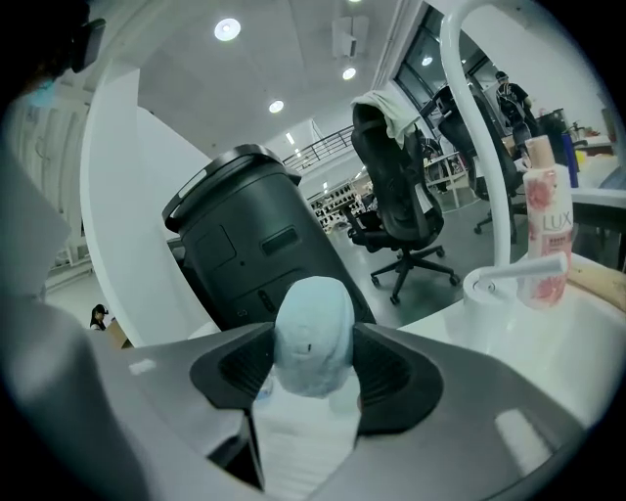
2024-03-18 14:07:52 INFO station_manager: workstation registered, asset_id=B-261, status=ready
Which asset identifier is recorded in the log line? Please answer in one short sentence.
The recorded asset identifier is B-261.
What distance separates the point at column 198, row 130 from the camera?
About 128.9 inches.
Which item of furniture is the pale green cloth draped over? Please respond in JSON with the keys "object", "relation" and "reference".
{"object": "pale green cloth", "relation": "draped over", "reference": "black office chair"}
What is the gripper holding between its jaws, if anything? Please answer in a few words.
A pale blue, rounded object
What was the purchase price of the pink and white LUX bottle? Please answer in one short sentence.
The price of the bottle cannot be determined from the photo.
